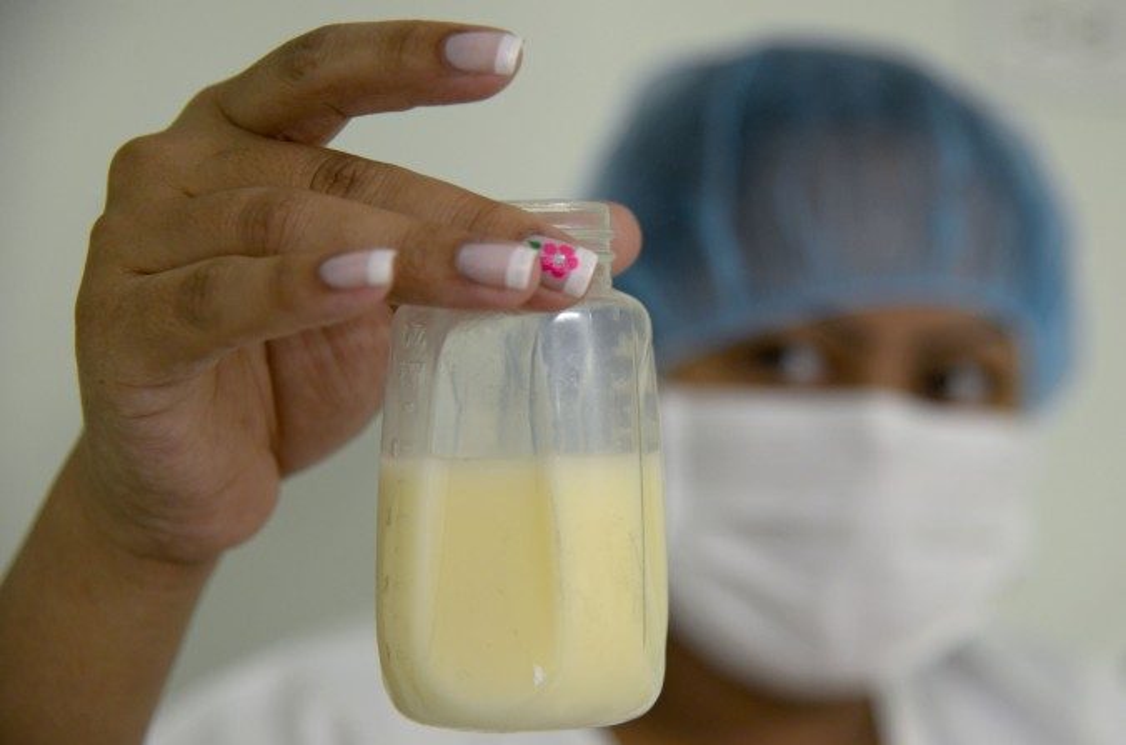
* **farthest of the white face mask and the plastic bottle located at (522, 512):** white face mask
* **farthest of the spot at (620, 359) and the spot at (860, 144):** spot at (860, 144)
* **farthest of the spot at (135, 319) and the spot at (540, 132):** spot at (540, 132)
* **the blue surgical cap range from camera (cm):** 92.4
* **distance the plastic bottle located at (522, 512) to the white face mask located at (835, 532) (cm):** 45.2
